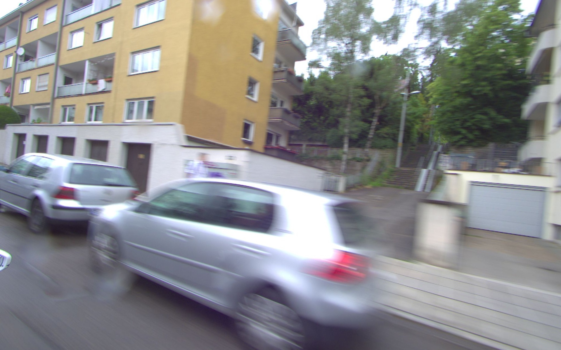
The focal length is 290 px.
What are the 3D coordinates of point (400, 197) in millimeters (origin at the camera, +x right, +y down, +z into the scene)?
(6521, 757, 15827)

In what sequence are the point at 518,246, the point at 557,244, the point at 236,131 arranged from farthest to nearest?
1. the point at 236,131
2. the point at 557,244
3. the point at 518,246

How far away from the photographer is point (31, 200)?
17.5ft

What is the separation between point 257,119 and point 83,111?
41.3 feet

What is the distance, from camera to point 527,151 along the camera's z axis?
16670 mm

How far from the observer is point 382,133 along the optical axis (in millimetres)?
27074

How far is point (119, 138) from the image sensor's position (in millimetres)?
12347

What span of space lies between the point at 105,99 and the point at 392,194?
19389mm

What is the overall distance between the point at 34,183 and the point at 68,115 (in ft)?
68.8

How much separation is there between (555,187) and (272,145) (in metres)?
16.9

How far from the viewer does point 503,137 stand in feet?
76.2

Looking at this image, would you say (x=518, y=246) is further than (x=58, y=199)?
Yes

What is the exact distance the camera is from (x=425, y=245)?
6.20m

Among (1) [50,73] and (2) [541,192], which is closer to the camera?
(2) [541,192]

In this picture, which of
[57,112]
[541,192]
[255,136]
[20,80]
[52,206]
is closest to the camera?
[52,206]

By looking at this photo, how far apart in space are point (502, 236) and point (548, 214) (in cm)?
246

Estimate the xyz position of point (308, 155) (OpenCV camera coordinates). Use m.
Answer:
(2.53, -2.48, 26.97)

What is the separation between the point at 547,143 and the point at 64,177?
2080cm

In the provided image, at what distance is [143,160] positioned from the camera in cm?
1184

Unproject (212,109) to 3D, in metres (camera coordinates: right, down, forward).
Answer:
(-4.03, -4.13, 16.77)

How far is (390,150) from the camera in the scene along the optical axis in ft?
87.0

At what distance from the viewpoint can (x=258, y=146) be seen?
20.9 m

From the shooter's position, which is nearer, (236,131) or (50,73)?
(236,131)
